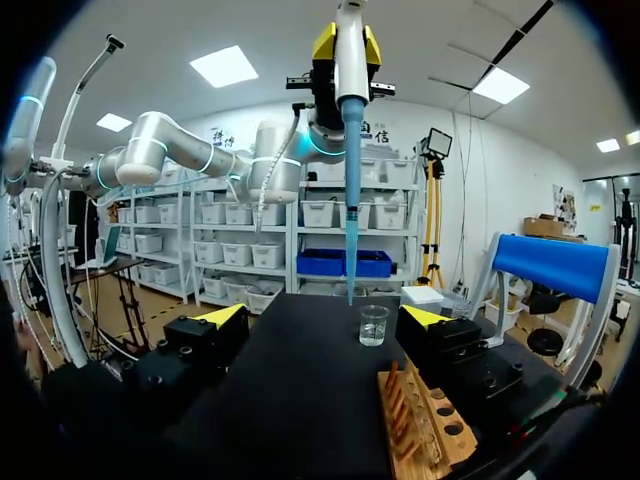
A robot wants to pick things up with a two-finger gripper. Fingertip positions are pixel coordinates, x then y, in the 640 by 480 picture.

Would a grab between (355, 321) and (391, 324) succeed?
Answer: Yes

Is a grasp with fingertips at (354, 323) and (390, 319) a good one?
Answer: Yes

